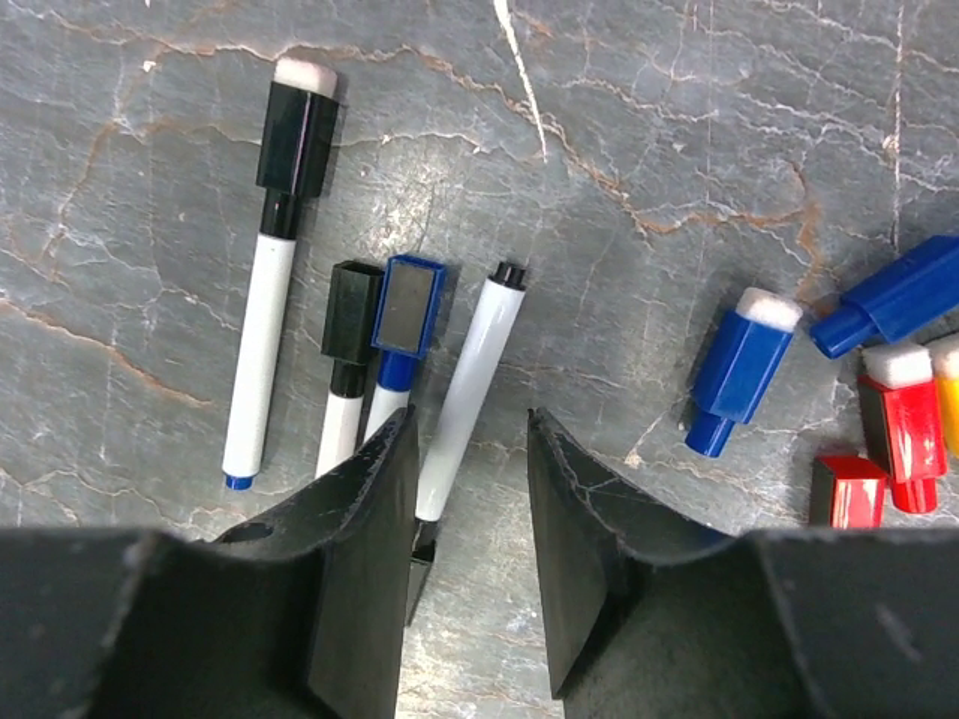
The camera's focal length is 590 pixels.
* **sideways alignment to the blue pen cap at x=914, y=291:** right: 9.5 centimetres
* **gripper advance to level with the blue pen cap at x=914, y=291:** 0.8 centimetres
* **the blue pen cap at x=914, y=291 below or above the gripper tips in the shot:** above
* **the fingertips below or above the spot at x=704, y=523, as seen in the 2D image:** above
